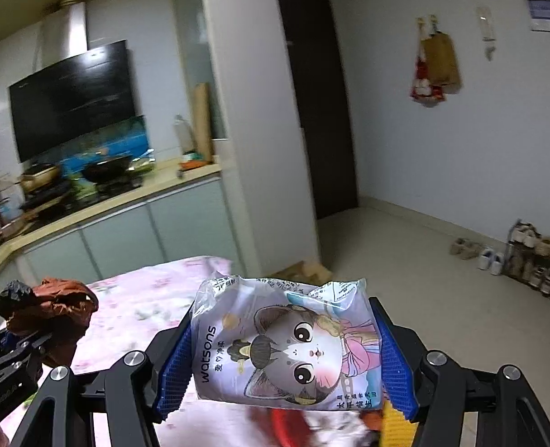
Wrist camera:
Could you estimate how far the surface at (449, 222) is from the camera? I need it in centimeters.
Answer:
The camera sees the surface at (449, 222) at a depth of 176.3 cm.
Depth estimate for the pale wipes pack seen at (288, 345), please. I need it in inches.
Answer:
Looking through the camera, the pale wipes pack seen at (288, 345) is about 3.7 in away.
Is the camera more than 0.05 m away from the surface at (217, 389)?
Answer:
Yes.
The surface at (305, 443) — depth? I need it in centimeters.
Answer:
Relative to the camera, the surface at (305, 443) sits at a depth of 29.1 cm.
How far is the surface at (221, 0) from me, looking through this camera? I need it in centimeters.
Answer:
The distance between the lens and the surface at (221, 0) is 83.5 cm.
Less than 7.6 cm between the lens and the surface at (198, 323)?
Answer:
No.
